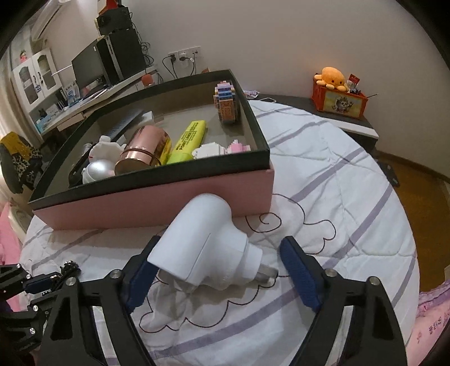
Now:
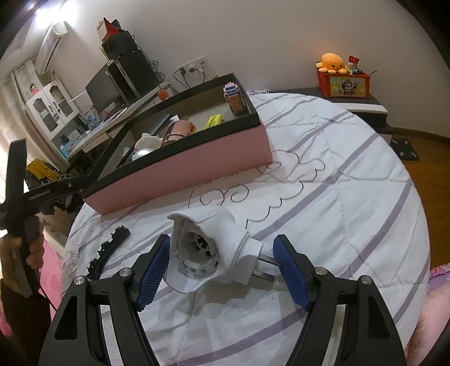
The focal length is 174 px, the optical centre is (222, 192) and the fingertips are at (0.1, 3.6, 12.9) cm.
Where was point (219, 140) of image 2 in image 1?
[202, 180]
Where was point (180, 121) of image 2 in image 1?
[151, 125]
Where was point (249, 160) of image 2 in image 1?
[238, 209]
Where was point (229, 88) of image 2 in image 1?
[222, 89]
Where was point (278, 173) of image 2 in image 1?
[275, 236]
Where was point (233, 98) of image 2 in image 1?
[226, 104]
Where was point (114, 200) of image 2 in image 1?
[64, 220]
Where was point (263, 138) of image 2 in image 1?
[267, 187]
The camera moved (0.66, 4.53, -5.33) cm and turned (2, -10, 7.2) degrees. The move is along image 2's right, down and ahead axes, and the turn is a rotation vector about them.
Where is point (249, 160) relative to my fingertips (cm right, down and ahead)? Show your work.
Same point in image 1: (238, 209)
Lens distortion: small
Without the rotation = (238, 209) rotated by (-2, 10, -7.2) degrees = (272, 212)
Parallax in y = 212 − 160 = 52 px
Pixels from centre = 212 − 192 = 20 px
Depth = (focal length × move down − pixels from centre × move ahead) / parallax = (174 × 4.53 − 20 × (-5.33)) / 52 = (788.22 − (-106.6)) / 52 = 894.82 / 52 = 17.2 cm
Right of the camera = (x − centre x) × depth / focal length = (249 − 222) × 17.2 / 174 = 2.7 cm
Down from the camera = (y − centre y) × depth / focal length = (160 − 192) × 17.2 / 174 = -3.2 cm
From the fingertips = (right, down, depth) − fingertips = (2.7, -3.2, 17.2) − (0.1, 3.6, 12.9) = (2.6, -6.8, 4.3) cm
If I closed now, would that point be between the fingertips? no
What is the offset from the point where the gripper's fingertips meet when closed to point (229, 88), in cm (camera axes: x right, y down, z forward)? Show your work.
Same point in image 1: (222, 89)
Lens distortion: too large to triangulate
Estimated depth ≈ 23.0 cm
Right of the camera ≈ 1.1 cm
Down from the camera ≈ -15.8 cm
From the fingertips = (right, down, depth) − fingertips = (1.1, -15.8, 23.0) − (0.1, 3.6, 12.9) = (1.0, -19.4, 10.1) cm
If I closed now, would that point be between the fingertips? no
